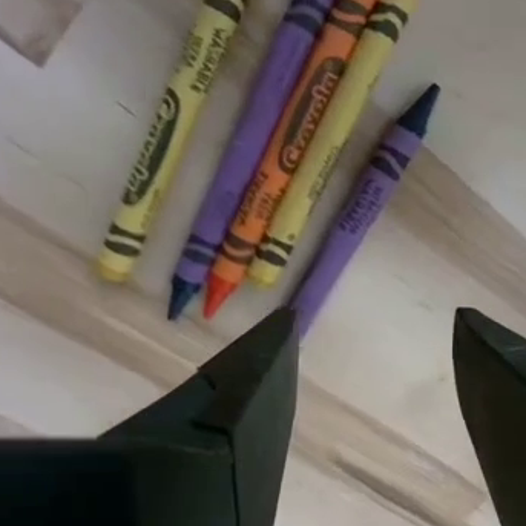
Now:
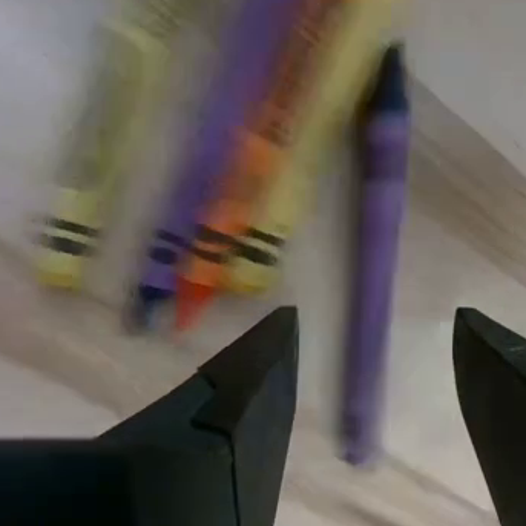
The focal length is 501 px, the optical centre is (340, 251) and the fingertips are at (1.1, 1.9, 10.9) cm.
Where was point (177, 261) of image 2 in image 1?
[209, 262]
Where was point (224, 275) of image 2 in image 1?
[246, 273]
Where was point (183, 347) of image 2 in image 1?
[209, 330]
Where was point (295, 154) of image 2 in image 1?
[304, 179]
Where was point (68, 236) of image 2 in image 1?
[124, 241]
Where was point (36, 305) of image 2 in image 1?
[94, 295]
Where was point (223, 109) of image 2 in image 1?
[250, 147]
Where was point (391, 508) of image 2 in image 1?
[372, 462]
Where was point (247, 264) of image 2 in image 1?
[264, 265]
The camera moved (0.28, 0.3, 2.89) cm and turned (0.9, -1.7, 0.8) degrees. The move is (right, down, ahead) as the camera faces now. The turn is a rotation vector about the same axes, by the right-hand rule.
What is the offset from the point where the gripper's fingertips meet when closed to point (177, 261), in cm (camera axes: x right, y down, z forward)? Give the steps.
Match in image 1: (209, 262)
Lens distortion: small
With the camera's turn undone = (209, 262) rotated by (-0.9, 1.7, -0.8) degrees = (225, 271)
Parallax in x = 225 - 177 = 48 px
Pixels from centre = 225 - 340 = -115 px
Depth = (focal length * move right - pixels from centre * move ahead) / parallax = (501 * 0.28 - (-115) * 2.89) / 48 = (140.28 - (-332.35)) / 48 = 472.63 / 48 = 9.8 cm
Right of the camera = (x - centre x) * depth / focal length = (177 - 340) * 9.8 / 501 = -3.2 cm
Down from the camera = (y - centre y) * depth / focal length = (261 - 251) * 9.8 / 501 = 0.2 cm
Offset = (right, down, depth) - fingertips = (-3.2, 0.2, 9.8) - (1.1, 1.9, 10.9) = (-4.3, -1.7, -1.1) cm
Would closing now pinch that exact spot? no
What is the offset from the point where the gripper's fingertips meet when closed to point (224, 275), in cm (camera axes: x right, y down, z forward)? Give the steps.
Match in image 1: (246, 273)
Lens distortion: small
With the camera's turn undone = (246, 273) rotated by (-0.9, 1.7, -0.8) degrees = (262, 282)
Parallax in x = 262 - 224 = 38 px
Pixels from centre = 262 - 340 = -78 px
Depth = (focal length * move right - pixels from centre * move ahead) / parallax = (501 * 0.28 - (-78) * 2.89) / 38 = (140.28 - (-225.42)) / 38 = 365.7 / 38 = 9.6 cm
Right of the camera = (x - centre x) * depth / focal length = (224 - 340) * 9.6 / 501 = -2.2 cm
Down from the camera = (y - centre y) * depth / focal length = (275 - 251) * 9.6 / 501 = 0.5 cm
Offset = (right, down, depth) - fingertips = (-2.2, 0.5, 9.6) - (1.1, 1.9, 10.9) = (-3.3, -1.4, -1.3) cm
Would closing now pinch that exact spot? maybe
